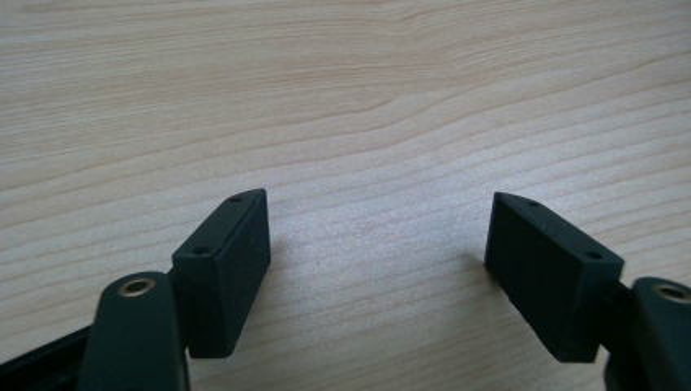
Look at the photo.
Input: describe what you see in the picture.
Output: two black gripper fingers are held open over a bare, light wood-grain surface.
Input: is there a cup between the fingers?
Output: no, there's no cup there.
Input: Which has the lower depth value, the spot at pixel 411,307 or the point at 343,98? Reply in plain English.
Output: Looks like the spot at pixel 411,307.
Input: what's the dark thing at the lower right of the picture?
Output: it's one of the gripper's black fingers.
Input: Check if the spot at pixel 38,336 is closer to camera than the spot at pixel 563,57. Reply YES or NO.
Output: YES
Input: How far away does the spot at pixel 519,127 sit from the point where this was shot? Reply in plain English.
Output: 13.6cm or so.
Input: Tell me whether the spot at pixel 618,82 is closer to the camera than the spot at pixel 268,158. Reply YES or NO.
Output: NO
